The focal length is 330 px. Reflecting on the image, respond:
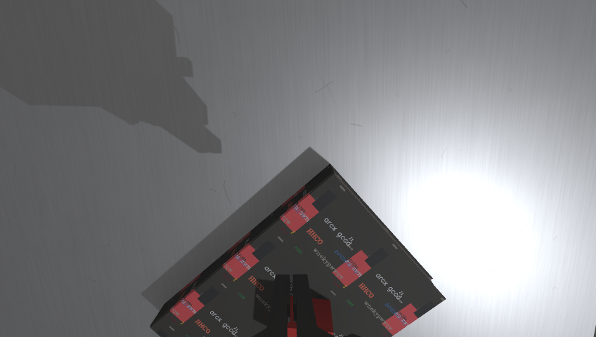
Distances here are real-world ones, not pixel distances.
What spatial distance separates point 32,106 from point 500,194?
1.211 ft

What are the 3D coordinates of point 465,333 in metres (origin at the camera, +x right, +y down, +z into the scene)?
(0.148, 0.146, 0.295)

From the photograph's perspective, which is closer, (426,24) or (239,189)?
(426,24)

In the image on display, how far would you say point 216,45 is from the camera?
243mm

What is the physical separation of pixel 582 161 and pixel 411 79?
5.78 inches

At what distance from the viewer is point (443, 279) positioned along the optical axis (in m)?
0.283

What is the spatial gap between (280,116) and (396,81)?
0.292 ft

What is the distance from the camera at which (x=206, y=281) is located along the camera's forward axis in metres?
0.257

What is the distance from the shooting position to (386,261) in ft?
0.815

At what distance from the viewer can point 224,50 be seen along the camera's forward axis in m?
0.243

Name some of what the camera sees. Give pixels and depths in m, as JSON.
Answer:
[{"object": "book", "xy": [318, 249], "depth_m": 0.248}]

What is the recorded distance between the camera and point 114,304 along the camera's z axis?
299mm

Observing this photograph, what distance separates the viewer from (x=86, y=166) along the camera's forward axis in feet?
0.879

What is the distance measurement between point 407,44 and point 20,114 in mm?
297

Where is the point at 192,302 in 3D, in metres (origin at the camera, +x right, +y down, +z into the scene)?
(-0.082, 0.105, 0.262)

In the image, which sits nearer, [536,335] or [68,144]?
[68,144]

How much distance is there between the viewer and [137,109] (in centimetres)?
25.6

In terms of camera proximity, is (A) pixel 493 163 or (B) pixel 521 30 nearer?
(B) pixel 521 30
